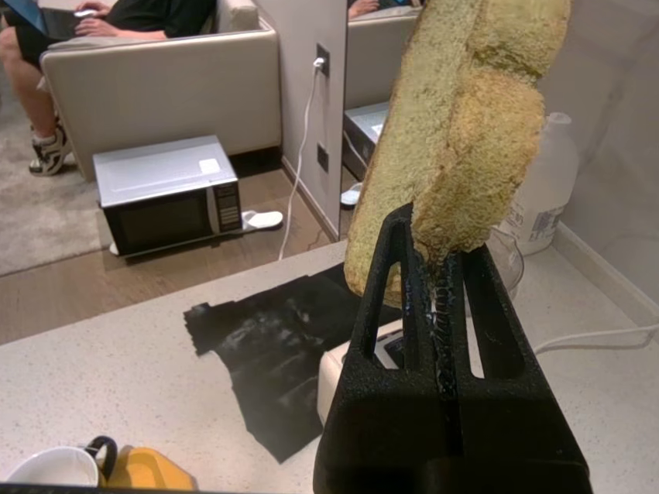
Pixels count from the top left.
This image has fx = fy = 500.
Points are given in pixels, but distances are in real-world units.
[request] Length of the straight line joining the spot at x=332, y=286 and the spot at x=204, y=65? Tell me briefly.
[reply] roughly 139.2 cm
[request] Find the distance between the spot at x=582, y=333 and the spot at x=234, y=342. Tell me briefly.
[reply] Looks like 53.0 cm.
[request] Please tell me the depth of the spot at x=234, y=342 as seen from the camera. Tell me briefly.
[reply] Close to 72.7 cm.
[request] what is distance of the spot at x=332, y=286 to the camera
Answer in a sentence.
[reply] The depth is 80.5 cm.
